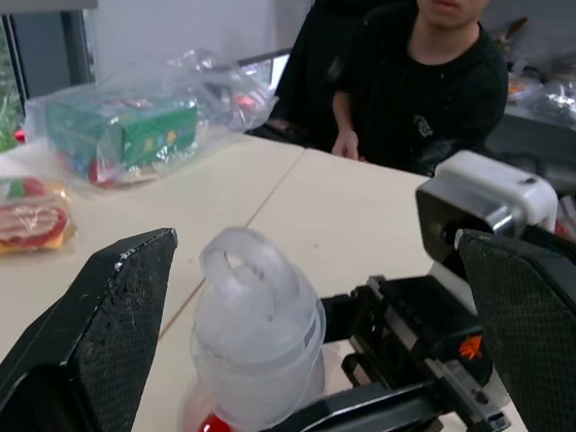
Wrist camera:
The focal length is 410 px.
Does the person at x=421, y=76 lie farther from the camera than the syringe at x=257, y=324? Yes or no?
yes

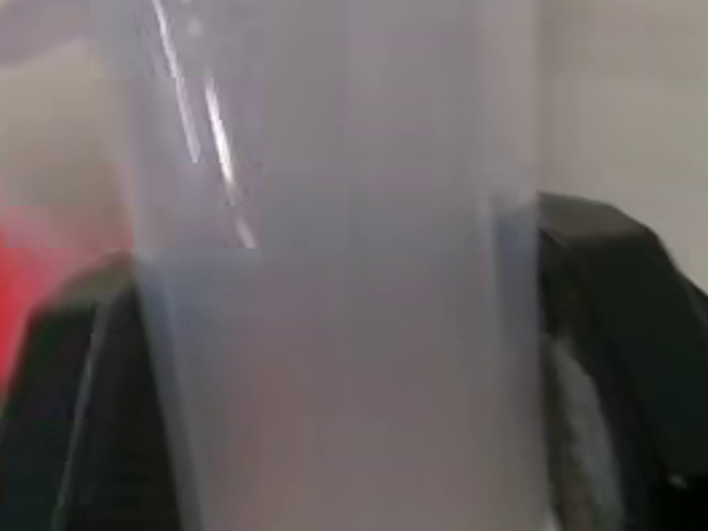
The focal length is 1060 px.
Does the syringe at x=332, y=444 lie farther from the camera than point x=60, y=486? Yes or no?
yes

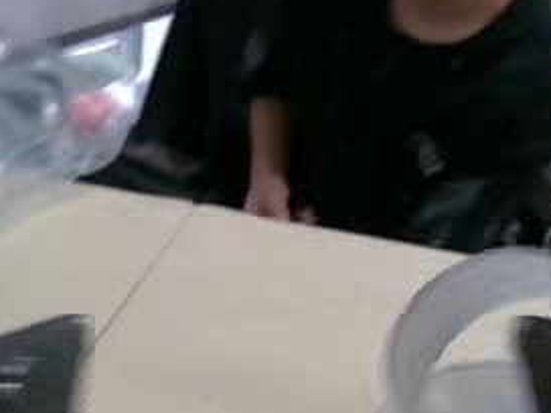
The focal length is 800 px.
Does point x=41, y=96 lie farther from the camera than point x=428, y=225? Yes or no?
no

